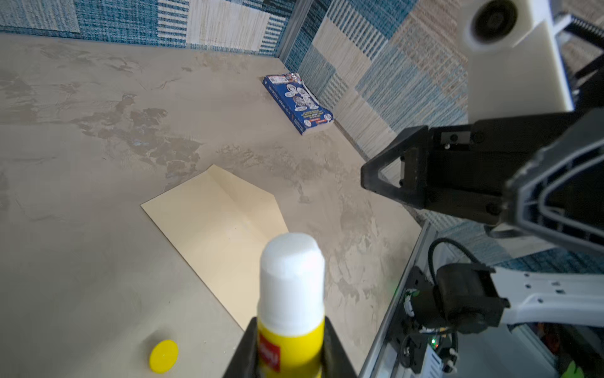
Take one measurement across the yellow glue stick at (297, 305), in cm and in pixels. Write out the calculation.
Actual size ≈ 2.2 cm
Edge pixels: (258, 305), (323, 305)
Apparent size = 323 − 258 = 65 px
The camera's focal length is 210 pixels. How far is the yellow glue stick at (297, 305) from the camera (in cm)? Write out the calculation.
Depth = focal length × actual size ÷ apparent size = 210 × 2.2 ÷ 65 = 7.1 cm
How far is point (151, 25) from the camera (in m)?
0.480
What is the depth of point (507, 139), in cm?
13.5
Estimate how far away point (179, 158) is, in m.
0.358
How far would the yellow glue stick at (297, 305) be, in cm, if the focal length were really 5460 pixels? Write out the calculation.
Depth = focal length × actual size ÷ apparent size = 5460 × 2.2 ÷ 65 = 184.8 cm
